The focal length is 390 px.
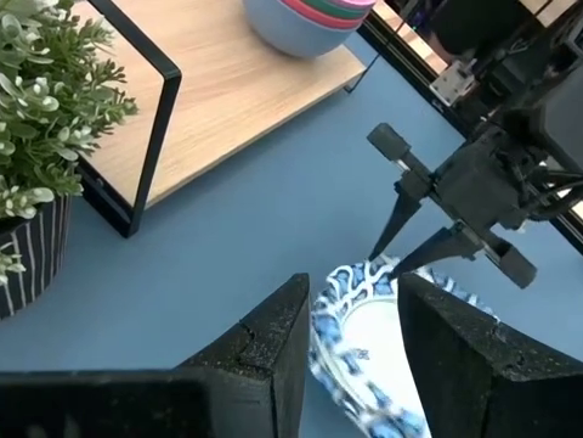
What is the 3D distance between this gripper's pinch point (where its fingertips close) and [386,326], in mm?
284

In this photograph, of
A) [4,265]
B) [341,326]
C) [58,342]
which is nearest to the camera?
[4,265]

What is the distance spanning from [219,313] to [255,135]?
0.585 feet

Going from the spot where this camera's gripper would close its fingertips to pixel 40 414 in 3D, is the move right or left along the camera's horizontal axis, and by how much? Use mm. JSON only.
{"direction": "left", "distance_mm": 41}

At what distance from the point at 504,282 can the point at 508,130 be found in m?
0.313

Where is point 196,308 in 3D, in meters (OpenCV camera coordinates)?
(-0.079, 0.075, 0.335)

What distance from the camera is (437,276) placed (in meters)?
0.396

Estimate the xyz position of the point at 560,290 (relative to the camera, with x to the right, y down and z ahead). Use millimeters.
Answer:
(433, 114, 598)

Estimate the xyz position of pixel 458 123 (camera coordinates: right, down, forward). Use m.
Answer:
(0.305, -0.174, 0.697)

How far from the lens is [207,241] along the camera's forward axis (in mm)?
371

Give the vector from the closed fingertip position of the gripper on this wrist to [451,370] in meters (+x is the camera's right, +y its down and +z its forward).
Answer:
(0.012, 0.008, -0.037)

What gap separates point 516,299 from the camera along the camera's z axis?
533 millimetres

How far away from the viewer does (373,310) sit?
14.52 inches

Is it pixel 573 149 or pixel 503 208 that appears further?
pixel 503 208

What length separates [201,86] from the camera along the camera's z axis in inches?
15.79

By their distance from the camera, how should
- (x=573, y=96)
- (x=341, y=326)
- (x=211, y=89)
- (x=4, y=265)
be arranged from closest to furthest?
(x=4, y=265), (x=573, y=96), (x=341, y=326), (x=211, y=89)

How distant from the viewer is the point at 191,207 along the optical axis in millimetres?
382

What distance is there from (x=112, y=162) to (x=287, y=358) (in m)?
0.292

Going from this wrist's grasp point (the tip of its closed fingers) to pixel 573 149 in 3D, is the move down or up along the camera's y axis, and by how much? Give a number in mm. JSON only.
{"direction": "up", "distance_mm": 65}

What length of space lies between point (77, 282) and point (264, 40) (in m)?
0.350

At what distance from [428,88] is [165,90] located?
0.615 meters

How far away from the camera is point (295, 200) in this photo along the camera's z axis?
44.6 cm

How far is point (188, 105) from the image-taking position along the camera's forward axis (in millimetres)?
382

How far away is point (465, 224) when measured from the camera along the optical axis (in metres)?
0.323

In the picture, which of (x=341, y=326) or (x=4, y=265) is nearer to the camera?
(x=4, y=265)

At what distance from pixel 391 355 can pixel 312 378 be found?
7.7cm

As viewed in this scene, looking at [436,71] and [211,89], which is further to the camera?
[436,71]
